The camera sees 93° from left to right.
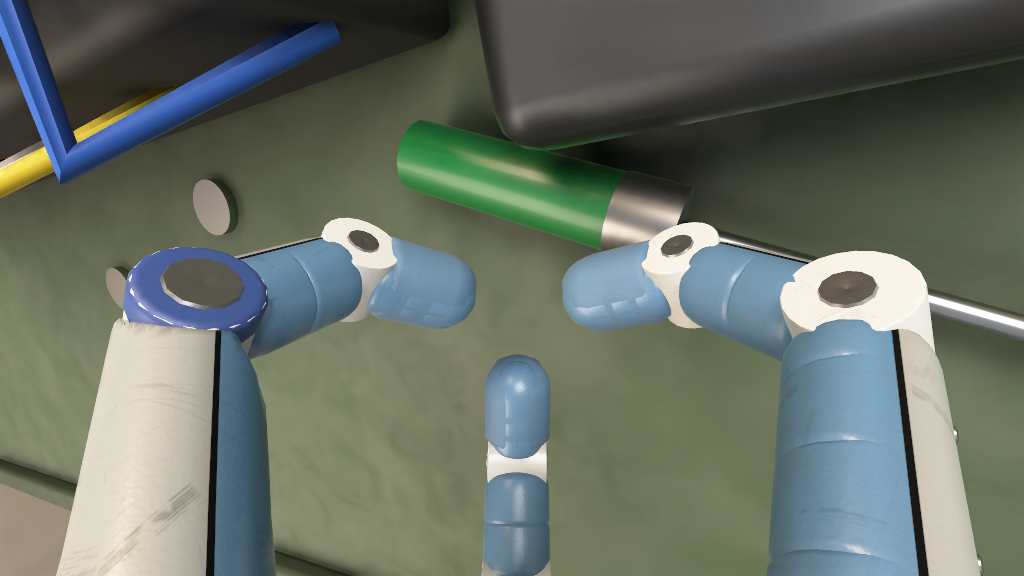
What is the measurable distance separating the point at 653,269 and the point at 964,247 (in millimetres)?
97

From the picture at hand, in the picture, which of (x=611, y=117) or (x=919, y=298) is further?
(x=611, y=117)

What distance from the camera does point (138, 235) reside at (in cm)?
31.2

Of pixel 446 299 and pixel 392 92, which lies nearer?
pixel 446 299

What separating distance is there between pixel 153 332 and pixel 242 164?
21.7 centimetres

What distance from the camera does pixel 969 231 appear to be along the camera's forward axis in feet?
0.422

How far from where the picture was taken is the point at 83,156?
0.359 ft

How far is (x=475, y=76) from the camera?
178 millimetres

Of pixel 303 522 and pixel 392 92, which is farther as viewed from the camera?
pixel 303 522

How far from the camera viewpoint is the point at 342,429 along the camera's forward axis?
0.901 feet

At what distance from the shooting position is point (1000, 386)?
5.31 inches

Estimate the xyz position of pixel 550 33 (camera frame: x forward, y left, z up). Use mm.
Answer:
(111, -9, 58)

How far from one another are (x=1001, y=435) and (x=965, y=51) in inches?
4.52

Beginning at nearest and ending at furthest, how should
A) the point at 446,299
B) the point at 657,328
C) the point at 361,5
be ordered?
the point at 446,299
the point at 361,5
the point at 657,328

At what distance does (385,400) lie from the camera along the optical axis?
251 mm

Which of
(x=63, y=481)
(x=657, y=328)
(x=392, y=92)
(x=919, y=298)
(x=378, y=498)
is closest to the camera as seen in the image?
(x=919, y=298)

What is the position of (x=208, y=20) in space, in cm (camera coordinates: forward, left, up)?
(12.1, 7.5, 6.6)

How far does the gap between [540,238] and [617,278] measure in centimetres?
8.4

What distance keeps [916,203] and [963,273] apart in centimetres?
2.3

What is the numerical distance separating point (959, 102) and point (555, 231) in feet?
0.355

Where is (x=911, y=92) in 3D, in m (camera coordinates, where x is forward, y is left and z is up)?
(0.126, -0.103, 0.050)

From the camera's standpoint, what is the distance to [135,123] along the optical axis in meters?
0.114

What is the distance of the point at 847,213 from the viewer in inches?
5.49
